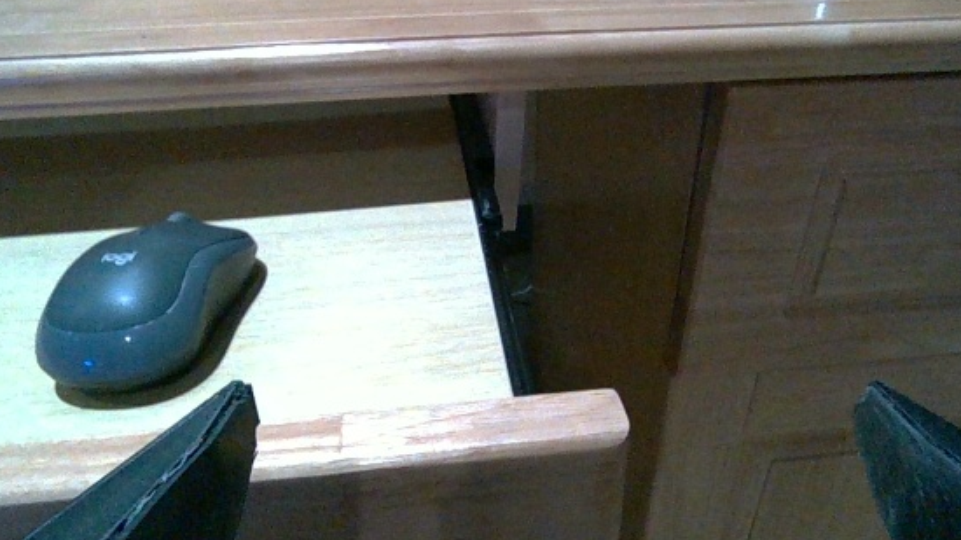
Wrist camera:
To be in line with the mouse @ 149,304, the fingertips should slide 0.118 m left.
Along where the gripper points, the separation between its tips and the mouse @ 149,304 is 0.107 m.
